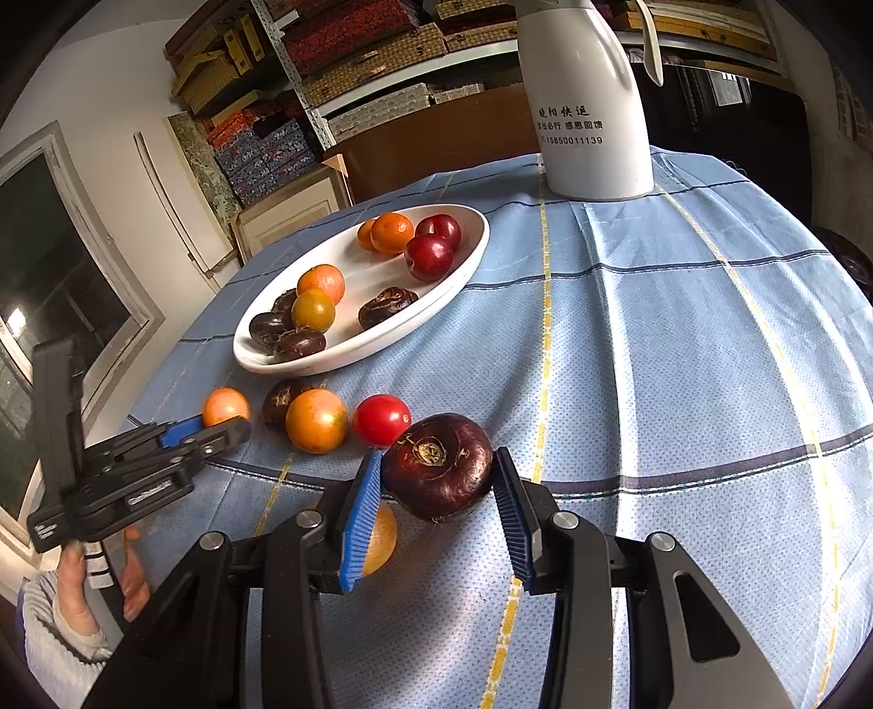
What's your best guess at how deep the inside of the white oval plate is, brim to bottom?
approximately 3.2 cm

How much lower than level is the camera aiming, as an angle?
approximately 40°

